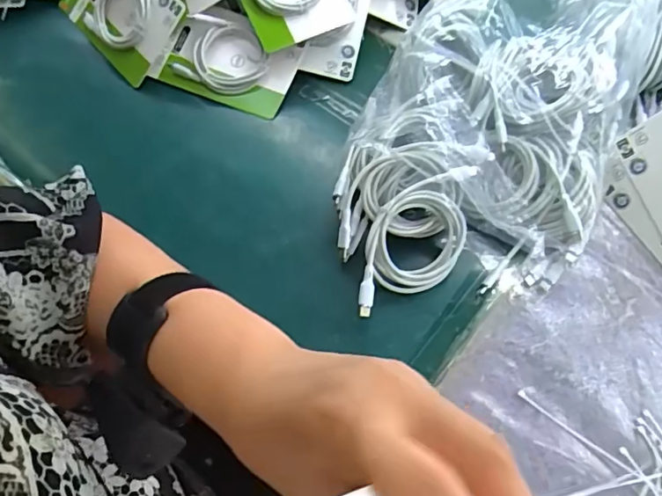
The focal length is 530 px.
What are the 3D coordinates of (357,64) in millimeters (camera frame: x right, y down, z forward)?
(30, -204, 591)

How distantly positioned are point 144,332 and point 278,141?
1.031 ft

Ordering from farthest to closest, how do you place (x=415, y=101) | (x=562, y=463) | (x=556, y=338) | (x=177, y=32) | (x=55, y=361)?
(x=177, y=32) → (x=415, y=101) → (x=556, y=338) → (x=562, y=463) → (x=55, y=361)

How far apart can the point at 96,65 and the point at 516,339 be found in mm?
512

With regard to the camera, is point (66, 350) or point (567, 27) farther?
point (567, 27)

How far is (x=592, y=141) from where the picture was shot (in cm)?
48.8

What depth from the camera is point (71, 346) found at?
11.60 inches

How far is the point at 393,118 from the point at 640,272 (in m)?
0.258

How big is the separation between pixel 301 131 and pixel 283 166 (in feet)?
0.183

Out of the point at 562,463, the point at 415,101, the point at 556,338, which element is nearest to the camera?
the point at 562,463

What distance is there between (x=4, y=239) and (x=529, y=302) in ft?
1.250

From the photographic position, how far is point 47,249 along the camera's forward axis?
28.4 centimetres

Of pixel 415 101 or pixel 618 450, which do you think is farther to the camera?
pixel 415 101

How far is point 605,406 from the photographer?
40.6cm

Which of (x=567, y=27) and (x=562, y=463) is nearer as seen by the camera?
(x=562, y=463)

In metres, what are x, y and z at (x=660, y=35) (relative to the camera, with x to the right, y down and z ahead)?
(0.319, -0.206, 0.514)

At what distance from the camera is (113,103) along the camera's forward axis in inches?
22.17

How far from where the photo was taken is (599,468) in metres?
0.380

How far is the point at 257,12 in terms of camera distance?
0.557 meters

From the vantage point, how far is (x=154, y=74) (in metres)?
0.573

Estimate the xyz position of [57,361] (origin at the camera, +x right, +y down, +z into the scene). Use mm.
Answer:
(-151, 63, 293)

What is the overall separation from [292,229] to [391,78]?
0.183 meters

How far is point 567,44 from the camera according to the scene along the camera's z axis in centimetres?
48.3
